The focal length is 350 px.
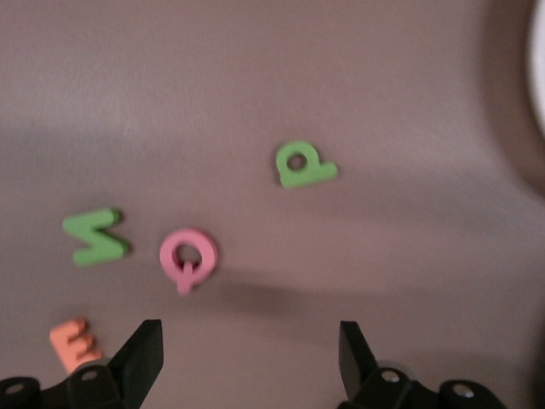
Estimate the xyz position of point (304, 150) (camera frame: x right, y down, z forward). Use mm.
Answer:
(18, -30, 198)

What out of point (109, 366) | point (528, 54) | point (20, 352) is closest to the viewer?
point (109, 366)

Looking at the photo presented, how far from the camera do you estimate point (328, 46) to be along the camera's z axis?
0.647 ft

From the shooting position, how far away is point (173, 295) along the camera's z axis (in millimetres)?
220

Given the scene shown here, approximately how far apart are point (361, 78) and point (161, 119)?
0.117 m

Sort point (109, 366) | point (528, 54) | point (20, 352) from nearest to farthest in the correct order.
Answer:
point (109, 366) < point (528, 54) < point (20, 352)

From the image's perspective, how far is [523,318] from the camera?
0.216 meters

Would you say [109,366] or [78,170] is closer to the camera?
[109,366]

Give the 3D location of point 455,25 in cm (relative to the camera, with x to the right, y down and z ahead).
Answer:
(10.0, -9.8, 19.4)

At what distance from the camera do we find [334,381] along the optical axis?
225 mm

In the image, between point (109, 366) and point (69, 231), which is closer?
point (109, 366)

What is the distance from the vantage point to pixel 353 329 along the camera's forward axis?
141 millimetres

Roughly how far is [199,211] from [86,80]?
0.325 ft

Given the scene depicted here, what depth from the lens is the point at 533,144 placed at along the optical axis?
0.201 meters

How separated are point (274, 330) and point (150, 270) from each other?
8.6 centimetres

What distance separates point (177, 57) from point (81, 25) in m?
0.057

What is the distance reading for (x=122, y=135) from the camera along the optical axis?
207 millimetres

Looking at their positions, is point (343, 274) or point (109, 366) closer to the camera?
point (109, 366)

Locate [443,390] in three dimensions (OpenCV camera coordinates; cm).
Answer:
(4.9, 5.3, 9.9)

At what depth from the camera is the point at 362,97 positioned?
0.200 meters

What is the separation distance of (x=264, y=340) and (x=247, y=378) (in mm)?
29

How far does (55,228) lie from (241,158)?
0.406 feet

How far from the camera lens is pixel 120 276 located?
21.9 cm
